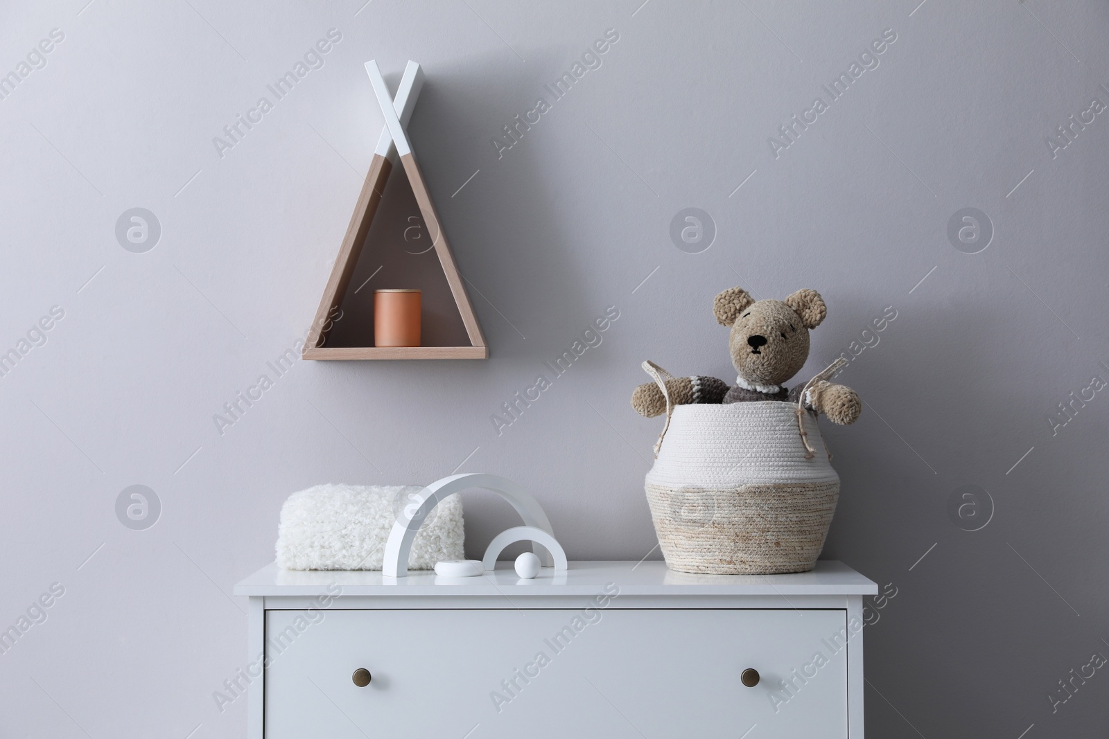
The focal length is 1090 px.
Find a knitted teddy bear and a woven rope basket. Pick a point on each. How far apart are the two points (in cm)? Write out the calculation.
Knitted teddy bear: at (760, 360), depth ≈ 139.6 cm
Woven rope basket: at (740, 487), depth ≈ 131.7 cm
Gap in the image plane ≈ 15.8 cm
Depth gap = 139.6 − 131.7 = 7.9 cm
Distance = √(gap in the image plane² + depth gap²) = √(15.8² + 7.9²) = 17.7 cm
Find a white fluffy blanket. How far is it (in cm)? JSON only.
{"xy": [360, 528], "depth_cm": 140.3}
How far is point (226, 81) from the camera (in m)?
1.59
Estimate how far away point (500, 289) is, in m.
1.56
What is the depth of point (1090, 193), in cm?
154.9
